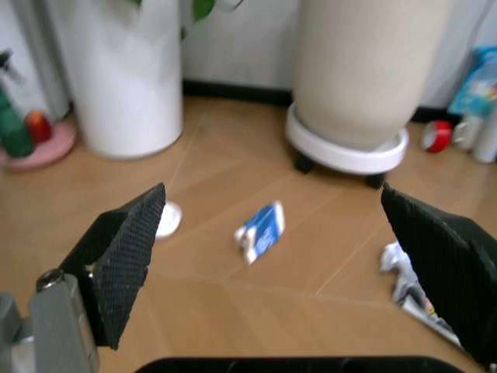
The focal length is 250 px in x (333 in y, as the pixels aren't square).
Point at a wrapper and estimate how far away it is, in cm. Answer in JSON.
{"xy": [259, 228], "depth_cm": 57.3}
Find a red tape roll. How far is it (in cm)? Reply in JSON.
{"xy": [439, 136], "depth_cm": 92.4}
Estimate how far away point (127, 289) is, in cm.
8.2
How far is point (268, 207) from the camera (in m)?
0.615
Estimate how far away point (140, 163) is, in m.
0.806
